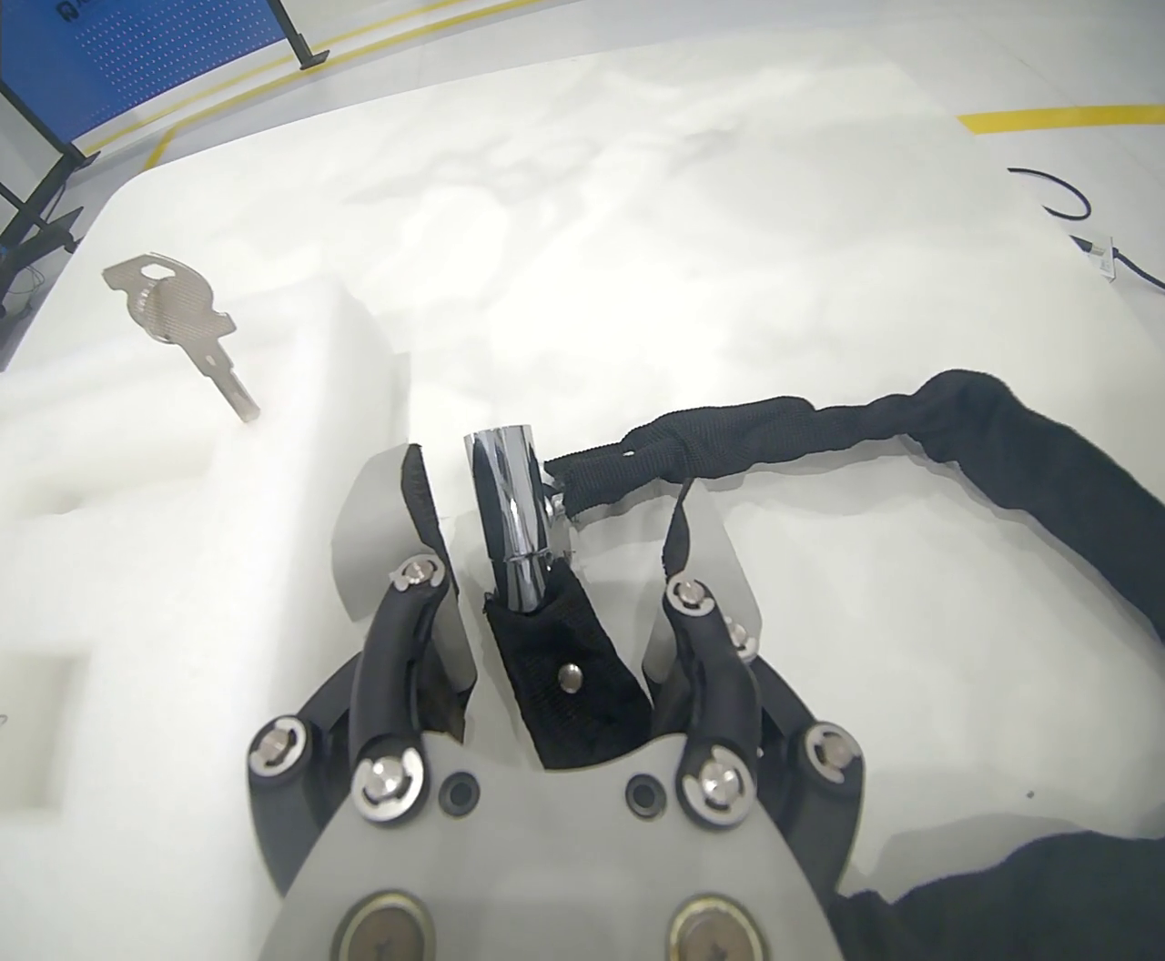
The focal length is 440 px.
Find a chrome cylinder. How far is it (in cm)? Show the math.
Location: (509, 510)
Edge pixels: (497, 428), (535, 610)
Span in the image = √((535 - 497)² + (610 - 428)²) = 186 px
Actual span ≈ 4.7 cm
Depth = focal length × actual span / span in the image = 440 × 4.7 / 186 = 11.1 cm
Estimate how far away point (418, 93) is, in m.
0.31
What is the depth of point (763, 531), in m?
0.14
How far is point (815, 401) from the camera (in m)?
0.16
